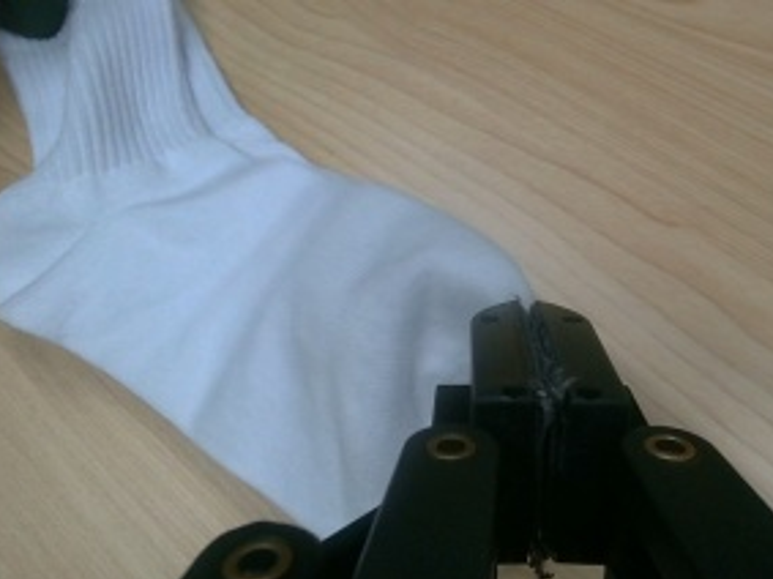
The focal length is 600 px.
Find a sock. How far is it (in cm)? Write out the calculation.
Location: (269, 290)
Endpoints: (110, 372), (281, 142)
Apparent span = √((281 − 110)² + (372 − 142)²) = 287 px
Actual span ≈ 9.3 cm
Depth = focal length × actual span / apparent span = 600 × 9.3 / 287 = 19.4 cm
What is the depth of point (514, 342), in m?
0.093
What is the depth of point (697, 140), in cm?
20.3
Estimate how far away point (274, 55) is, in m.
0.229
